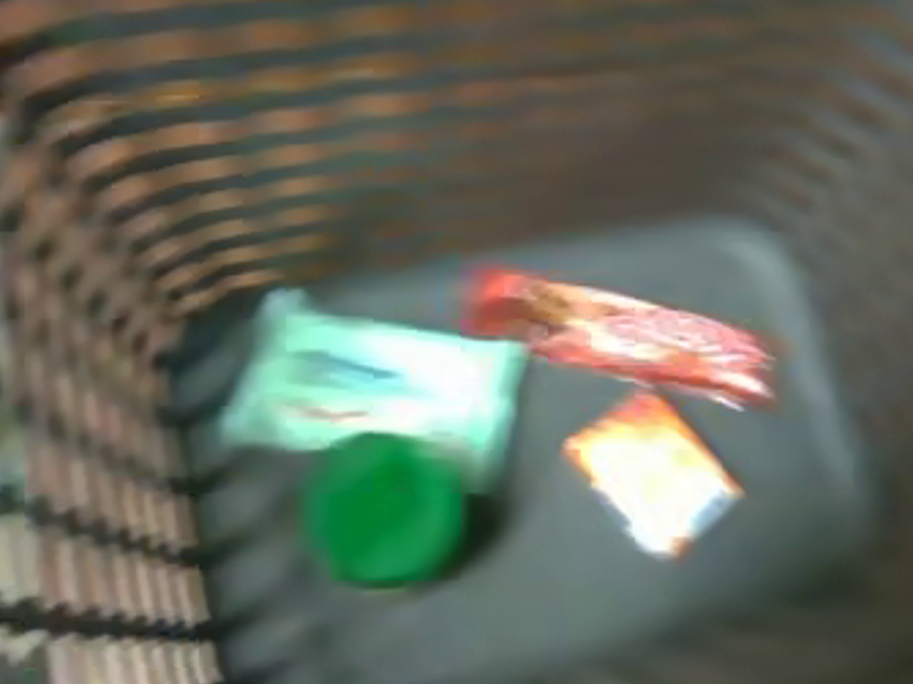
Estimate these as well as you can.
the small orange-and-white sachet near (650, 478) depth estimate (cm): 47
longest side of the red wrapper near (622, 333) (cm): 18
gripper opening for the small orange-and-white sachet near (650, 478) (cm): 8
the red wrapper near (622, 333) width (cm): 5
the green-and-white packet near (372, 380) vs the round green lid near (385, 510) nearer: round green lid
